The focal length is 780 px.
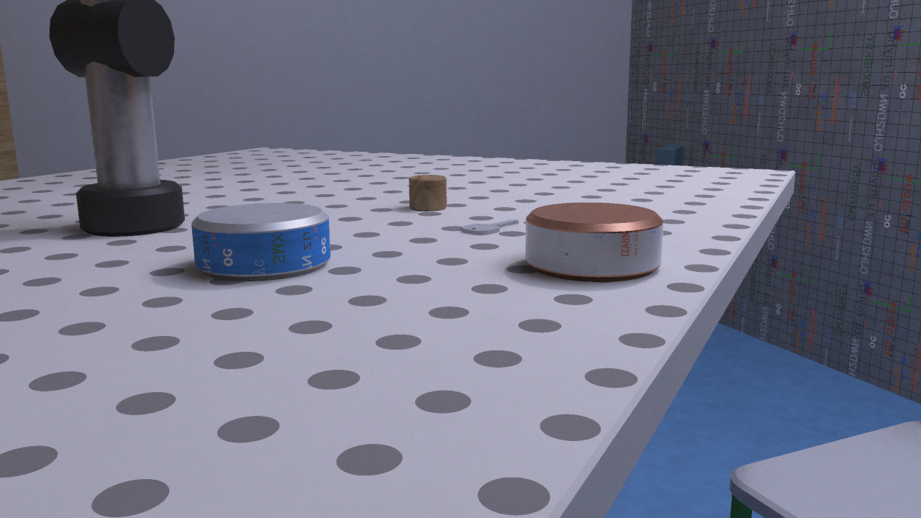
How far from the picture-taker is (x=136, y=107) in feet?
1.964

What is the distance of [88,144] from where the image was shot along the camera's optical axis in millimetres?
2733

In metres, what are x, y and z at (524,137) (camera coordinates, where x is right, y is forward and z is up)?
(0.281, 3.423, 0.538)

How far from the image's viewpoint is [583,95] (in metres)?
3.501

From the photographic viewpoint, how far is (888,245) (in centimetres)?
244.3

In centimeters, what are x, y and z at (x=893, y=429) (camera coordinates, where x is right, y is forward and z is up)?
(67.2, 120.6, -26.5)

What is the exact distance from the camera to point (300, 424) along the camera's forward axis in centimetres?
27.5

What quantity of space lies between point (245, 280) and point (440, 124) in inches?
112.04

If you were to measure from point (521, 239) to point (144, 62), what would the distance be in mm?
315

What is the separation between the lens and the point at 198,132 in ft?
9.425

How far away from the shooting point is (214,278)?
47.4 centimetres

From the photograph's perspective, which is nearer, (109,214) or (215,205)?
(109,214)

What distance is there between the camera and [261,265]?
0.461m

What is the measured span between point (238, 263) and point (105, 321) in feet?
0.290

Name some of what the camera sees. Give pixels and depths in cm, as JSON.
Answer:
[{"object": "key", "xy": [486, 227], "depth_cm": 60.5}]

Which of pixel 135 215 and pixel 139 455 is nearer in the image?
pixel 139 455

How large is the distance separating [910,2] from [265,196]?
7.402ft

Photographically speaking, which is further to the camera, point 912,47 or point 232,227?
point 912,47
